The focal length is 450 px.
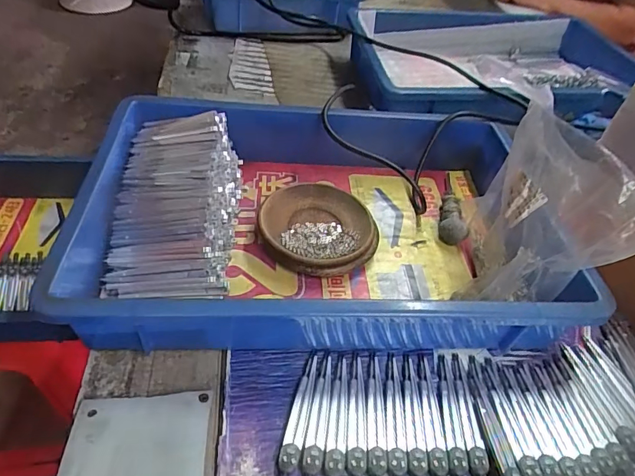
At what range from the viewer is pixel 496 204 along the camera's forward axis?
18.89 inches

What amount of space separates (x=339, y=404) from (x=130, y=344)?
171mm

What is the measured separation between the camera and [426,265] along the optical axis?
0.460 meters

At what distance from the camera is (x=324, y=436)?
33.3 cm

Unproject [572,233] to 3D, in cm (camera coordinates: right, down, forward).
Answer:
(20.7, -0.4, 36.8)

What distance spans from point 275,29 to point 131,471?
730 millimetres

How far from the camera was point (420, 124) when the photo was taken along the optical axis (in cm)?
54.2

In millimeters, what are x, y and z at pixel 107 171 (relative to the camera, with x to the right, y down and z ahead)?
(-194, -62, 419)

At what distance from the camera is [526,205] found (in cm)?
40.1

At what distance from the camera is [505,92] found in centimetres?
59.6

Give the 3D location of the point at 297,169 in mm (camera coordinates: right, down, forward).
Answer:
(-24, -83, 549)

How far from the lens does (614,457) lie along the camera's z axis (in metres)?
0.332

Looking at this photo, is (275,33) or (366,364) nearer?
(366,364)

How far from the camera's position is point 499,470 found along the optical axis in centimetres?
32.1

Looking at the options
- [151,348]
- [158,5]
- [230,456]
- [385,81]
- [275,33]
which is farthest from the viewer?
[158,5]

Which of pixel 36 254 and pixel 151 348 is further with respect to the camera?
pixel 36 254

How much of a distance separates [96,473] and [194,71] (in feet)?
1.897

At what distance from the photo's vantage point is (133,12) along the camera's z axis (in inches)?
81.10

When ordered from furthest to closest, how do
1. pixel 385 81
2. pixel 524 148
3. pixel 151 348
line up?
1. pixel 385 81
2. pixel 524 148
3. pixel 151 348

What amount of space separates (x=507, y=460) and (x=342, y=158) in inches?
14.56

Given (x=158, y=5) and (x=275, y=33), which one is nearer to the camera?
(x=275, y=33)

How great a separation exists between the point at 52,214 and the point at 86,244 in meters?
0.357

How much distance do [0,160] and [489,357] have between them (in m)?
0.701
